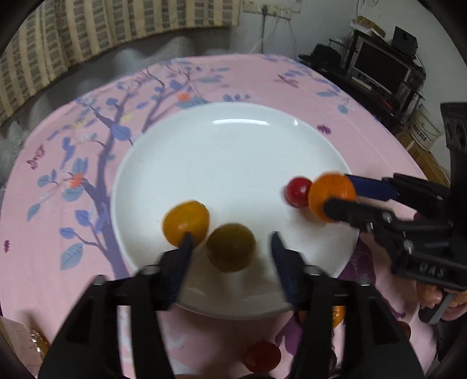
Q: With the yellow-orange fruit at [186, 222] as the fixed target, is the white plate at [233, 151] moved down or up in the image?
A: Down.
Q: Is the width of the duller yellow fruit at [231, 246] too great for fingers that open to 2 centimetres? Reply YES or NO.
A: YES.
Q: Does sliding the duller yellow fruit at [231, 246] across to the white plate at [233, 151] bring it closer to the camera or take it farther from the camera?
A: Farther.
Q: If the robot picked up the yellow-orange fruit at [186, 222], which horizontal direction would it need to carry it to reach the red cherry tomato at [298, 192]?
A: Right.
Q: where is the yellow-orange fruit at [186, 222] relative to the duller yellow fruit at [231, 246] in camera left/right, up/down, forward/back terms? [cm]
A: Left: 3.4 centimetres; up: 1.6 centimetres; forward: 0.7 centimetres.
